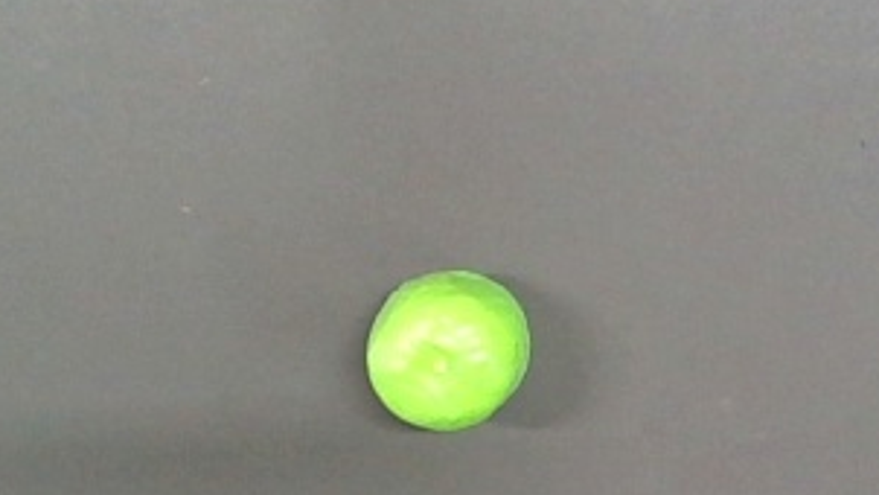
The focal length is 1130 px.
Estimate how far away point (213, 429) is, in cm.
59.2
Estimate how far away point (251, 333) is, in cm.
58.1
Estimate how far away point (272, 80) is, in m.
0.554
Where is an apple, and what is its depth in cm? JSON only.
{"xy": [449, 353], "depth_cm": 51.0}
